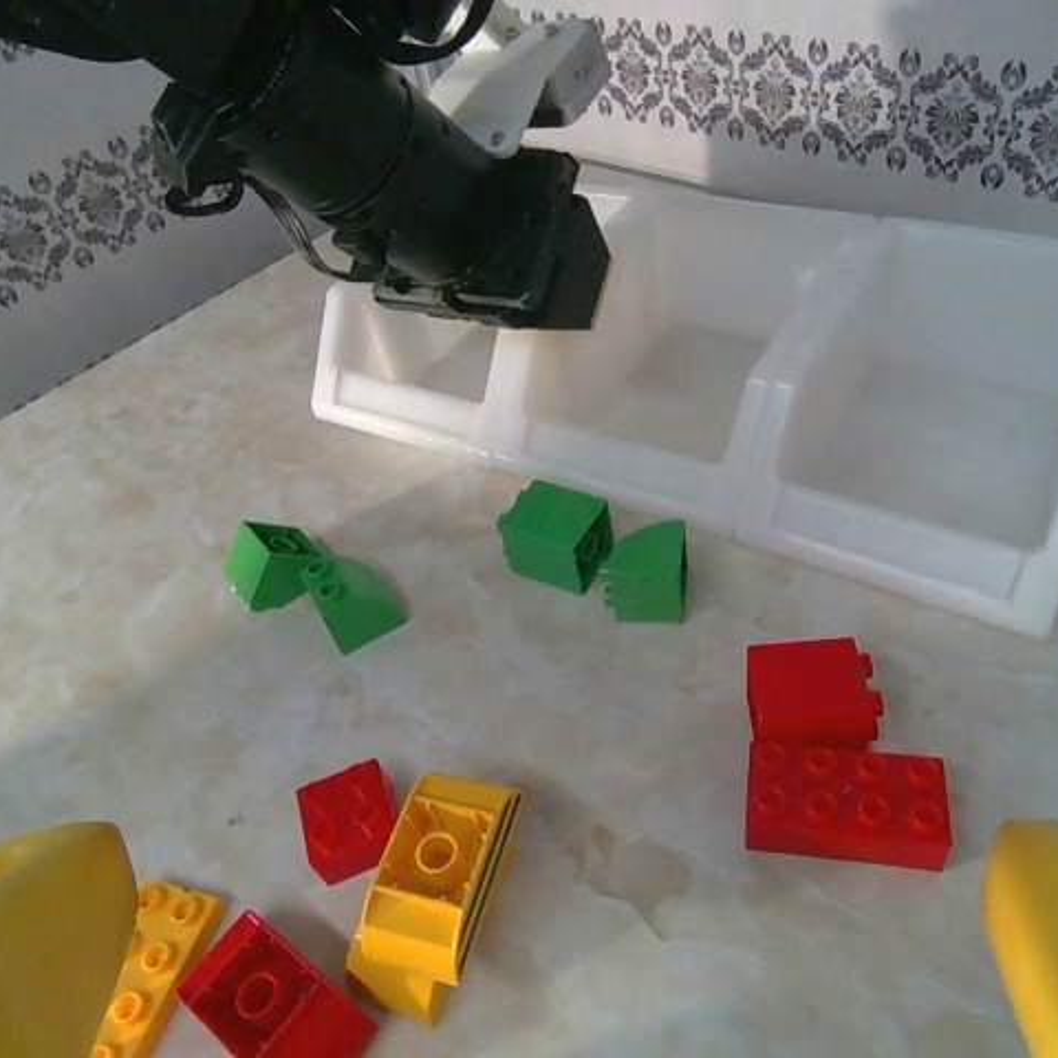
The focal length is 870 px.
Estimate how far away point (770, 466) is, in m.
0.350
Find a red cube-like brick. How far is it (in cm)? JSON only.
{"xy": [347, 805], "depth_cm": 30.9}
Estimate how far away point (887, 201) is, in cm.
55.7
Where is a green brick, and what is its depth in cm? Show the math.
Pixel: (558, 534)
Endpoints: (538, 581), (569, 489)
Size in the image = √((569 − 538)² + (581 − 489)²) = 97 px
True size ≈ 4.4 cm
Distance from the camera = focal length × true size / size in the image = 870 × 4.4 / 97 = 39.5 cm
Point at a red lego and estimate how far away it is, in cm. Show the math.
Pixel: (832, 803)
Endpoints: (747, 793), (949, 816)
Size in the image = √((949 − 747)² + (816 − 793)²) = 203 px
True size ≈ 6.2 cm
Distance from the camera = focal length × true size / size in the image = 870 × 6.2 / 203 = 26.6 cm
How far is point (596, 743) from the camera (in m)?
0.334
